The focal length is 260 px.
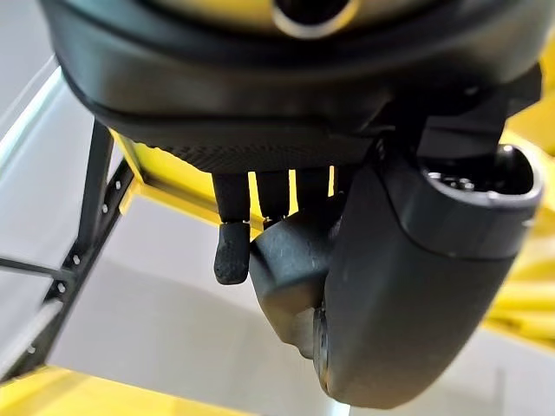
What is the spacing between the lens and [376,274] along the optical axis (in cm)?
7.1

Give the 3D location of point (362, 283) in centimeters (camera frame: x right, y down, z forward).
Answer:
(2.1, 1.9, 7.6)

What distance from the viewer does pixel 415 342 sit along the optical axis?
0.244 feet

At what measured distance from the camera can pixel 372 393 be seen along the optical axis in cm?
9.2

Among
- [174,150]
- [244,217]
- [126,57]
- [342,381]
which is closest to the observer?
[126,57]

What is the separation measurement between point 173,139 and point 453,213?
63mm

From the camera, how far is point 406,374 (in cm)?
8.2

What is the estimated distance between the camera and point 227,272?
12.4 centimetres

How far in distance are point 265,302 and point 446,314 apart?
65 mm

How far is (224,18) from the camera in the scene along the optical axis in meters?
0.040

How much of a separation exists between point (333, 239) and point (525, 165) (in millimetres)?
62

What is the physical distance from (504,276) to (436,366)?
0.113 feet

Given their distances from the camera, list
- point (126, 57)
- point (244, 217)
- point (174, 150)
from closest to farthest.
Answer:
point (126, 57)
point (174, 150)
point (244, 217)

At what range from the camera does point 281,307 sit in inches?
4.21

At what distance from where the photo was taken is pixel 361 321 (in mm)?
78

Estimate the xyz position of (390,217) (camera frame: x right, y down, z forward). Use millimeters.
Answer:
(25, 0, 65)

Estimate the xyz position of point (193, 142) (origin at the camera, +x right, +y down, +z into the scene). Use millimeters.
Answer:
(-22, -18, 61)

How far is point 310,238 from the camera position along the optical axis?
0.110 meters

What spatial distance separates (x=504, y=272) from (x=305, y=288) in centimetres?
6.1

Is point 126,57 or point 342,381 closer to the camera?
point 126,57

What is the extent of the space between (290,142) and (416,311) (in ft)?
0.178

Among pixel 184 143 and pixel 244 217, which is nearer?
pixel 184 143

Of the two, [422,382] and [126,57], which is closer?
[126,57]
